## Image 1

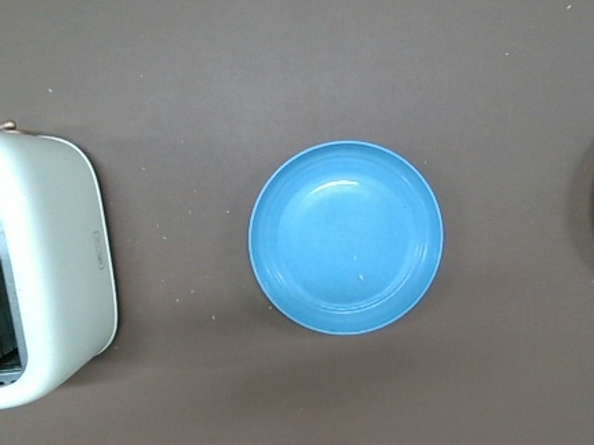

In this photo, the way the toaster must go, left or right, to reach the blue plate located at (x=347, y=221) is right.
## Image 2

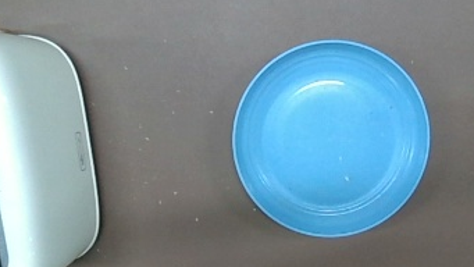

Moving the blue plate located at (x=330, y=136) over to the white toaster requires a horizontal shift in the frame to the left.
